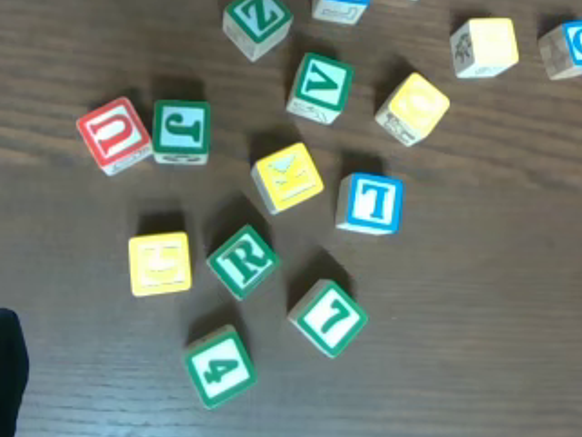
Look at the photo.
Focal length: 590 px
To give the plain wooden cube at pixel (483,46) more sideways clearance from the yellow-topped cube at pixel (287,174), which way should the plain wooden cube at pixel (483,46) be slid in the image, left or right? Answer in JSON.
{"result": "right"}
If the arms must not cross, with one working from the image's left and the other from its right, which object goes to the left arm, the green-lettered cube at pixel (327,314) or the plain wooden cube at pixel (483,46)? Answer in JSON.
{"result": "the green-lettered cube"}
